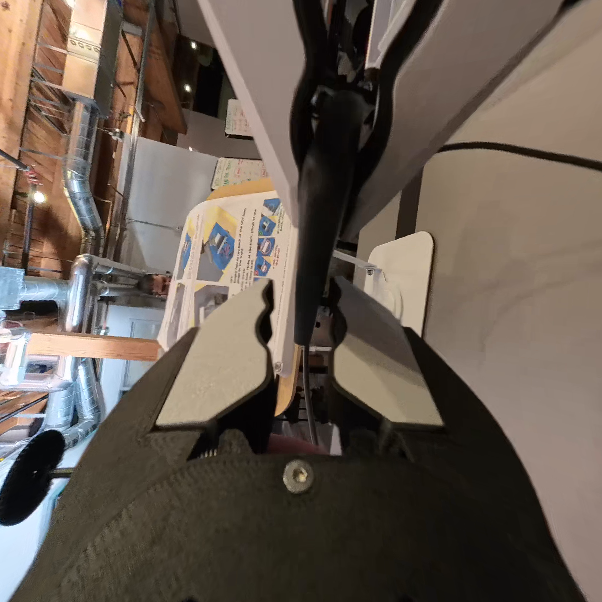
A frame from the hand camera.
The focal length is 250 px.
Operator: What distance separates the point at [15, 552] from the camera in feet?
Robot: 7.1 ft
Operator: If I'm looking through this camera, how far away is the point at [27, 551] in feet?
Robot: 7.2 ft
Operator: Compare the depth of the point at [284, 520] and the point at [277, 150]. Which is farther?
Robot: The point at [277, 150]
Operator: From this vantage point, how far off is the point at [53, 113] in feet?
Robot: 9.8 ft
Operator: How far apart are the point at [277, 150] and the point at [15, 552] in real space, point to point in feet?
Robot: 12.9 ft
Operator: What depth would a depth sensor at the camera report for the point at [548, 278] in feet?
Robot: 0.7 ft
